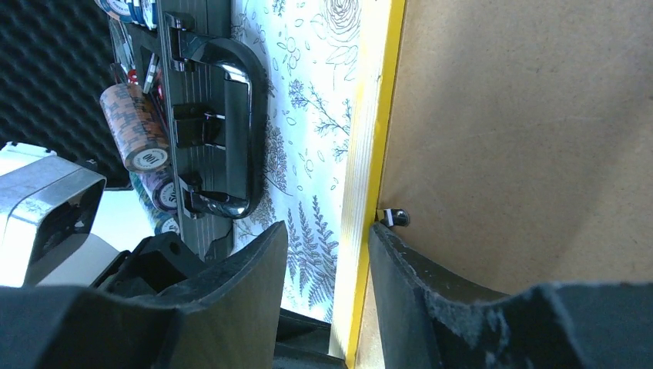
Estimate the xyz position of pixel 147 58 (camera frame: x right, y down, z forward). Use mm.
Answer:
(-160, -115, 289)

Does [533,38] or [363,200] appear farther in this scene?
[363,200]

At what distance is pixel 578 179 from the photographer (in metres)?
0.091

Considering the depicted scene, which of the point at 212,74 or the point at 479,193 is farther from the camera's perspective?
the point at 212,74

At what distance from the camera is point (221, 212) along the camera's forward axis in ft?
0.891

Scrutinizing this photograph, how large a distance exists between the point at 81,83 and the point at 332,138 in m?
0.383

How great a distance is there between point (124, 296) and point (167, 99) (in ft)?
0.506

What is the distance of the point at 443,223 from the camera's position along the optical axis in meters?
0.126

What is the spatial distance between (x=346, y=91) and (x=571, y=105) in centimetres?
10.0

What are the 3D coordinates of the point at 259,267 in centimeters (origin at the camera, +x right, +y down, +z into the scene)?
(-2.0, 2.2, 9.3)

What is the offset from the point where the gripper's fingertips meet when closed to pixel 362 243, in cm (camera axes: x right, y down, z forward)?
(1.6, 0.7, 0.3)

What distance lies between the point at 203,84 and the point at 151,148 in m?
0.073

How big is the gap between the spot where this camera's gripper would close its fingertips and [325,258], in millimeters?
68

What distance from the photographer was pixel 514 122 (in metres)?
0.100

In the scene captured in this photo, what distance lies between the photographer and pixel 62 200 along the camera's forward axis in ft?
0.410

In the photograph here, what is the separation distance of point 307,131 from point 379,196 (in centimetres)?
7.4

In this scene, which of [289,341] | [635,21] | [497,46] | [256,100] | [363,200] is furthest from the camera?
[256,100]

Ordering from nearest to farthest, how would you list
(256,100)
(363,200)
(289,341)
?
1. (363,200)
2. (289,341)
3. (256,100)

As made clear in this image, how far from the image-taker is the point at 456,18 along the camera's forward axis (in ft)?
0.348

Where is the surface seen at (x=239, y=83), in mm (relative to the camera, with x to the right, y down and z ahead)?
(-59, -69, 217)

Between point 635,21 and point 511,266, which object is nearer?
point 635,21

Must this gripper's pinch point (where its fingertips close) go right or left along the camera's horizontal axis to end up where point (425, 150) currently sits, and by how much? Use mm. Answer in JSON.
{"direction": "right", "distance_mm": 37}

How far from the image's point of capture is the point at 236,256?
0.101m

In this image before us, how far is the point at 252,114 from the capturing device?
8.98 inches

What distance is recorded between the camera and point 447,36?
0.360ft

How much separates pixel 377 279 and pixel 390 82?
74mm

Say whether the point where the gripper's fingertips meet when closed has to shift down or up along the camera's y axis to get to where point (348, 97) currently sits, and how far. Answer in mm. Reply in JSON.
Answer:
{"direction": "up", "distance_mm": 64}
